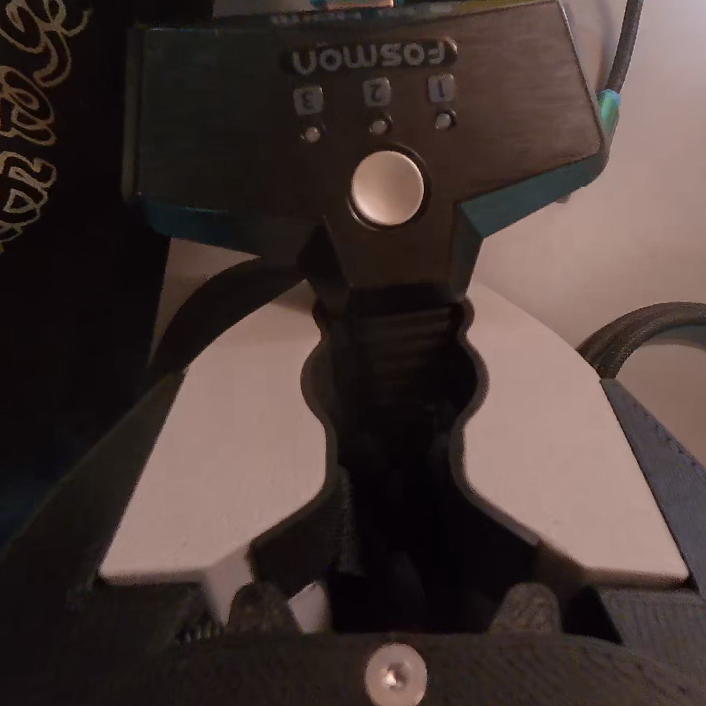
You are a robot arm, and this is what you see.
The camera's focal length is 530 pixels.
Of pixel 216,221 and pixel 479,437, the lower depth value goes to pixel 479,437.
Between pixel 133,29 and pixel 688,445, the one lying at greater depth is pixel 688,445.
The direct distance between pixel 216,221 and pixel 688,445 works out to 7.3 inches.
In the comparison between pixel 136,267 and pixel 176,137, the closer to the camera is pixel 176,137.
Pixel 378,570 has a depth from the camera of 4.2 inches.
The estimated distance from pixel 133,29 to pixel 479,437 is 3.8 inches.
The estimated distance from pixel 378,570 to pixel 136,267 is 6.3 inches.
